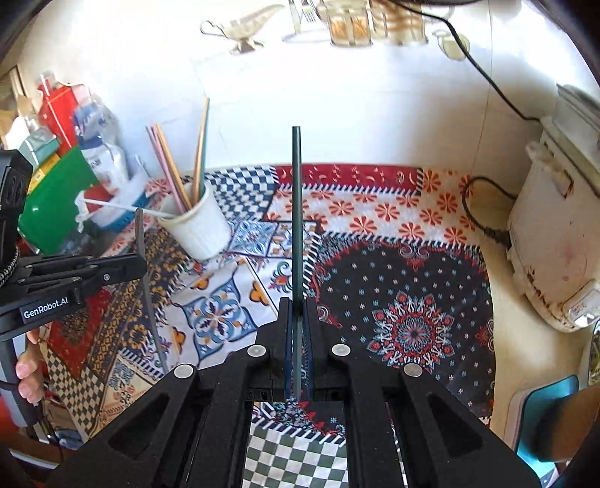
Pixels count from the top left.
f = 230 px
[INFO] farther from viewpoint the surface at (324, 392) vs the surface at (490, 208): The surface at (490, 208).
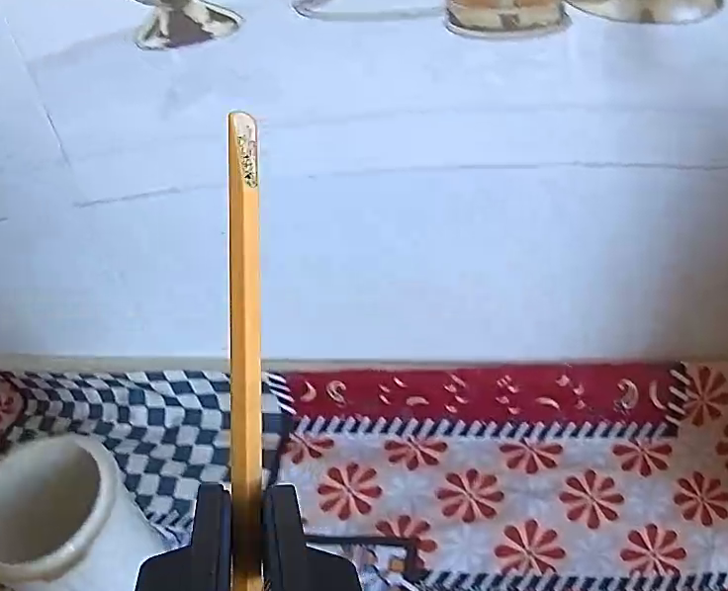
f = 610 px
[INFO] farther from viewpoint the surface at (577, 50) vs the surface at (534, 499): The surface at (534, 499).
